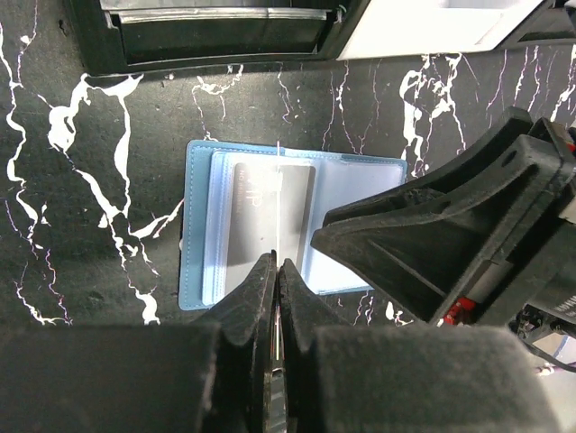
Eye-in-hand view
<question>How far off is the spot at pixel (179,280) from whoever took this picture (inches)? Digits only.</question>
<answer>8.2</answer>
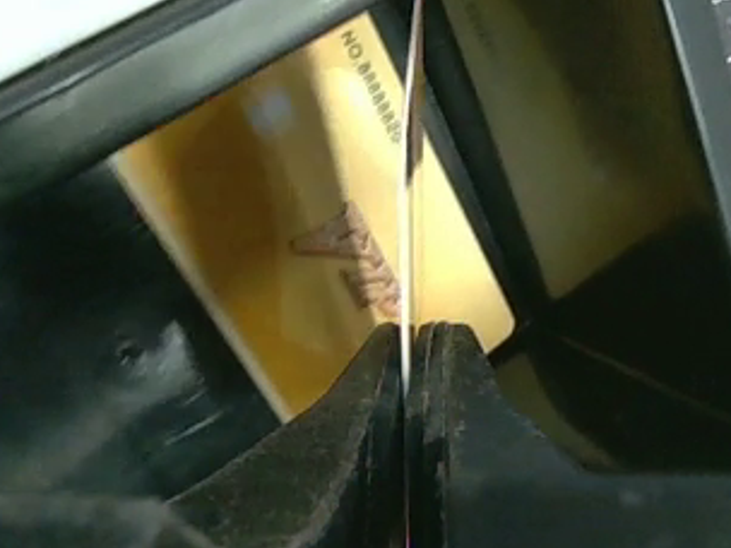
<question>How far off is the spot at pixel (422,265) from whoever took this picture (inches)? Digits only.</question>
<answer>8.0</answer>
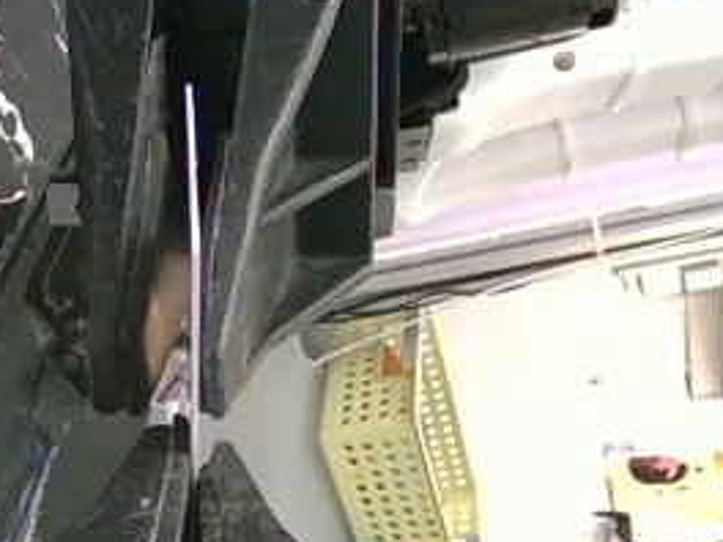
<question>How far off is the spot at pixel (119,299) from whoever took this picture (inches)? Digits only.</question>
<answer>6.5</answer>
